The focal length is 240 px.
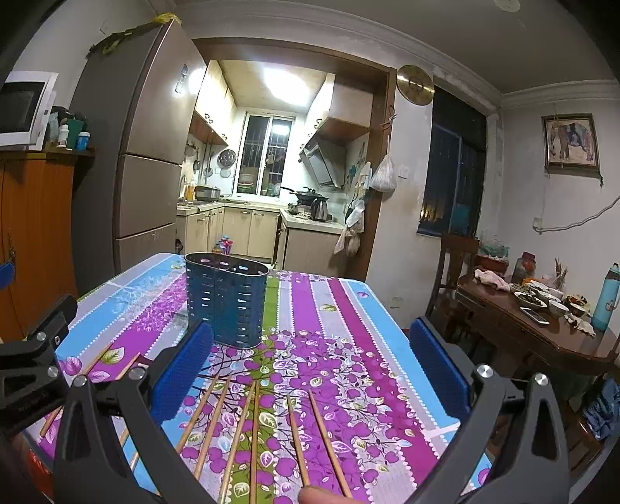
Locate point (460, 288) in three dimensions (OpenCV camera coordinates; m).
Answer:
(0.712, 0.154, 0.972)

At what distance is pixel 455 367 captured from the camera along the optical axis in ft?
0.23

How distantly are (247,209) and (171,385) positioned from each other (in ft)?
10.62

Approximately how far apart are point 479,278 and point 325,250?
117.0cm

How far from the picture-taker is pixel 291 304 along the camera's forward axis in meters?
0.59

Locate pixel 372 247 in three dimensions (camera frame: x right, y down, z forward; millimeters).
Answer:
(430, -65, 1640)

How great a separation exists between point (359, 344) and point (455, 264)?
173.8cm

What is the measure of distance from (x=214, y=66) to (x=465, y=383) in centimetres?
267.2

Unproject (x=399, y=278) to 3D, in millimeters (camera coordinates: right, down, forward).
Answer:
(682, 175, 1757)

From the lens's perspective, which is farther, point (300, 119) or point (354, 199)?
point (300, 119)

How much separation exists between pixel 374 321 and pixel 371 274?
1.16 meters

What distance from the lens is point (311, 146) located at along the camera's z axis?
2.55 metres

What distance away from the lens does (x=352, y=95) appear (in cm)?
160.6

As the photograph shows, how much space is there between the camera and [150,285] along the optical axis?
0.52 m

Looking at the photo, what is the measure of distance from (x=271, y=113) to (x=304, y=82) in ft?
3.95

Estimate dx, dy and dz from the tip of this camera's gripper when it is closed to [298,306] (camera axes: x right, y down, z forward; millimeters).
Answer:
(-33, 89, 456)

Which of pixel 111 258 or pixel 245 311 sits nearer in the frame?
pixel 245 311

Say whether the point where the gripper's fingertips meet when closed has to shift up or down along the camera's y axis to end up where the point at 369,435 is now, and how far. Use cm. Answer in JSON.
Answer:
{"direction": "down", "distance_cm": 19.6}

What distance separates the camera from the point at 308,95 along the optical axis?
2.54m

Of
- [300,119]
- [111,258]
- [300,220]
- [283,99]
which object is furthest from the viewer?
[300,119]

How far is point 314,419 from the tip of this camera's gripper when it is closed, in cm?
22.2

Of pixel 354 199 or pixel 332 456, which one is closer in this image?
pixel 332 456

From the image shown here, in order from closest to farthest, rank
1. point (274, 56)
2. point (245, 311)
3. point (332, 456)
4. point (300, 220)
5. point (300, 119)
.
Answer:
point (332, 456), point (245, 311), point (274, 56), point (300, 220), point (300, 119)

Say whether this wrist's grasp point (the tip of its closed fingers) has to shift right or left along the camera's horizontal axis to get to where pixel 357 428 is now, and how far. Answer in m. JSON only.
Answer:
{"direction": "right", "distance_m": 0.059}

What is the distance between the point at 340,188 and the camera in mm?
2420

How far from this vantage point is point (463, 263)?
5.864ft

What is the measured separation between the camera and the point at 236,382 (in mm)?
302
